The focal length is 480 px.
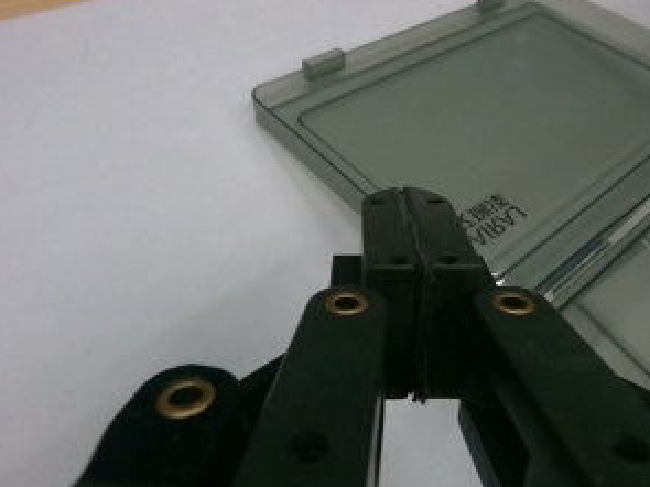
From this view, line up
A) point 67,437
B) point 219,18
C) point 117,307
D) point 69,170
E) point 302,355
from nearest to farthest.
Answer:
point 302,355
point 67,437
point 117,307
point 69,170
point 219,18

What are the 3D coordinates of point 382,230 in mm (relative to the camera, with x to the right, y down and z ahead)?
(12, -3, 97)

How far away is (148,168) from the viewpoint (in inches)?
7.36

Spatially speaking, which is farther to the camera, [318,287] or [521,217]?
[521,217]

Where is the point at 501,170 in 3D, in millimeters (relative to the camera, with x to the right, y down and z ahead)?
(78, -32, 204)

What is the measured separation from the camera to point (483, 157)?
208mm

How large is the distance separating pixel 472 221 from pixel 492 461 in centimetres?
12.8

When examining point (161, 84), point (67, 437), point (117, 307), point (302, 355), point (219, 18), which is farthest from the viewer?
point (219, 18)

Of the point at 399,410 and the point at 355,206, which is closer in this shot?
the point at 399,410

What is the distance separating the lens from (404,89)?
0.226 meters

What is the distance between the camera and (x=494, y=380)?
6.7 centimetres

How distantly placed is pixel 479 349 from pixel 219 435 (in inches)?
1.60

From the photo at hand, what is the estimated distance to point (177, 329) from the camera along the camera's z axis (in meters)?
0.154

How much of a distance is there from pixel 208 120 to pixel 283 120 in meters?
0.031

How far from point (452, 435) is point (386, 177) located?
0.334ft

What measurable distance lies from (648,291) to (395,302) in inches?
4.23

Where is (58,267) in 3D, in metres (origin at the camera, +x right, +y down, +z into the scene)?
(-0.085, 0.008, 0.162)

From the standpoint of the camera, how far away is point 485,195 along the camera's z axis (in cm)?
19.6

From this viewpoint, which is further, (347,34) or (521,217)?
(347,34)

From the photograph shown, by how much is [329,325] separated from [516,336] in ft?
0.091

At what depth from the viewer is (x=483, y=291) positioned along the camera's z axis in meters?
0.079

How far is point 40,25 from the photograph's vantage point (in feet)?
0.731

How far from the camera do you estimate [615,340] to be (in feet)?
0.527
